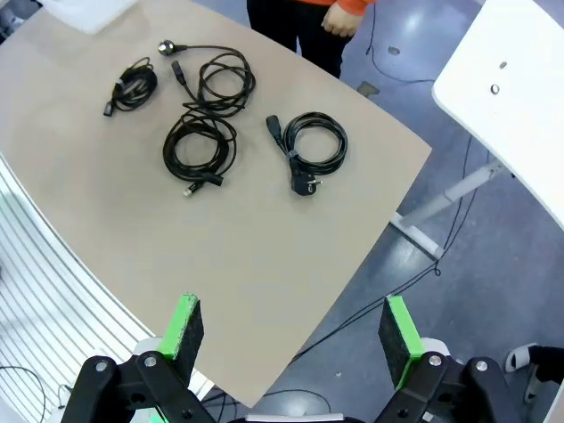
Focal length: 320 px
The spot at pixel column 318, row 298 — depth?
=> It's about 51.3 cm away.
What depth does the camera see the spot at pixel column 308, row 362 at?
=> That's 132.7 cm.
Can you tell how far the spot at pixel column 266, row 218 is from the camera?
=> That's 54.4 cm.
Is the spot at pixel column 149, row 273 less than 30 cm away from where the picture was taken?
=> nope
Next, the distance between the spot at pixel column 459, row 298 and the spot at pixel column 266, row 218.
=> About 134.6 cm.
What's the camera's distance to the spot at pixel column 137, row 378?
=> Its depth is about 8.7 cm.
